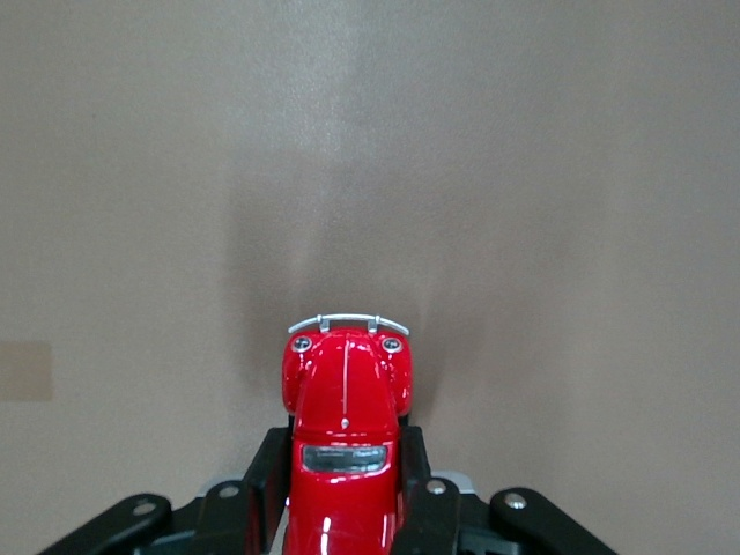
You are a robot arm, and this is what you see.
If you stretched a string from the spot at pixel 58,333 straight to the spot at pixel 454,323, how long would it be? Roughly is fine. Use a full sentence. A string stretched from the spot at pixel 58,333 to the spot at pixel 454,323 would measure 15 centimeters.
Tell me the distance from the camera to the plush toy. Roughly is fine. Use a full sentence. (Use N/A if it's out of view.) N/A
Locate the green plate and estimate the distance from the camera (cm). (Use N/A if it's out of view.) N/A
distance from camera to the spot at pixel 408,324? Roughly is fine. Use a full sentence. The spot at pixel 408,324 has a depth from the camera of 17 centimeters.
